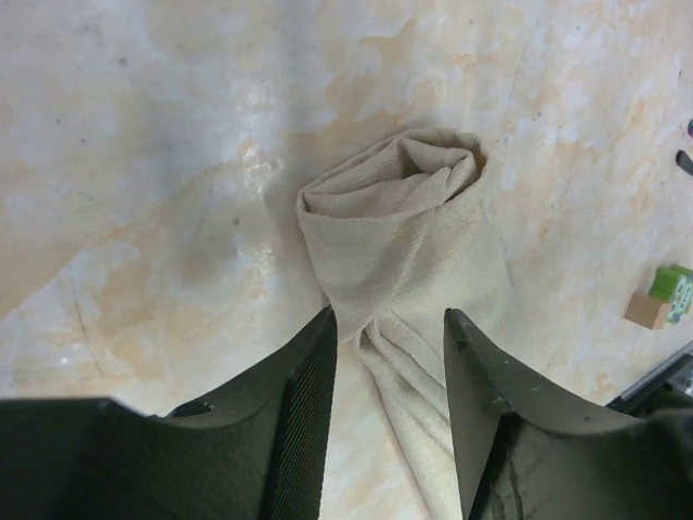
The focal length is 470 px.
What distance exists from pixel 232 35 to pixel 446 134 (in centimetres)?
8.8

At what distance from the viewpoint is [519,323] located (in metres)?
0.28

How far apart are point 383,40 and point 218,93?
6.7 centimetres

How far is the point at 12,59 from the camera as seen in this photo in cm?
12.0

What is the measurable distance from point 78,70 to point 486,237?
0.566ft

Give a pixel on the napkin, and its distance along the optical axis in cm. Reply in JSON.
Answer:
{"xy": [401, 238], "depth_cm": 16.7}

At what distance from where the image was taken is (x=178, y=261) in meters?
0.16

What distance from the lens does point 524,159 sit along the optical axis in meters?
0.24

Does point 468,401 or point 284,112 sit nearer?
point 468,401

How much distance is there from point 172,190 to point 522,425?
0.13m

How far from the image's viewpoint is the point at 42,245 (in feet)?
0.45

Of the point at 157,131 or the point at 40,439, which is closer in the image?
the point at 40,439

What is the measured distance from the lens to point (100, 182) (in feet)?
0.46

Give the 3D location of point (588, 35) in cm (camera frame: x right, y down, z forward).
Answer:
(13.1, -12.2, 24.1)

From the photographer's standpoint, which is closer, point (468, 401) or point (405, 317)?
point (468, 401)

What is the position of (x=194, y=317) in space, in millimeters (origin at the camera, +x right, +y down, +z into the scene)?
(-52, 20, 168)

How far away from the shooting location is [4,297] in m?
0.14

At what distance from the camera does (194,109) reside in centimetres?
14.6
